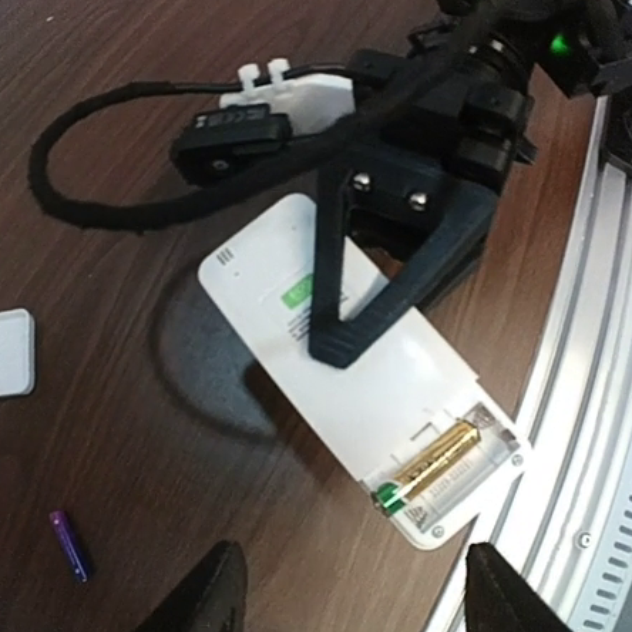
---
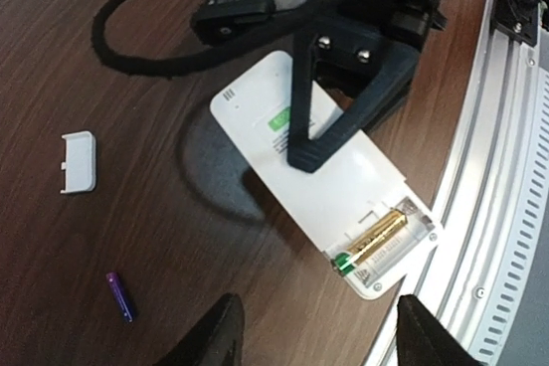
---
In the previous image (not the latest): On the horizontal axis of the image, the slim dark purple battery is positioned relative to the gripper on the left.
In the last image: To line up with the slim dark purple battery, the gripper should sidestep left.
